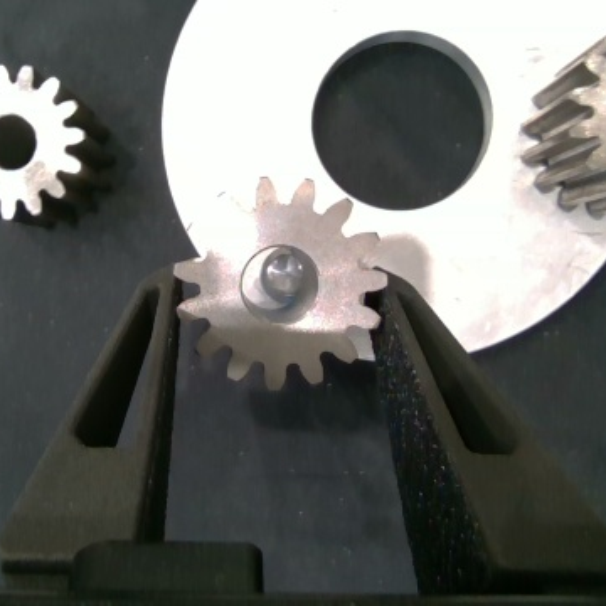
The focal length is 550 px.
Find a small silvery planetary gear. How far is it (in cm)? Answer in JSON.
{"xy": [281, 275], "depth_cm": 10.8}
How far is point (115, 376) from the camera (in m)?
0.091
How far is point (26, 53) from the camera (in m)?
0.172
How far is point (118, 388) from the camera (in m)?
0.092
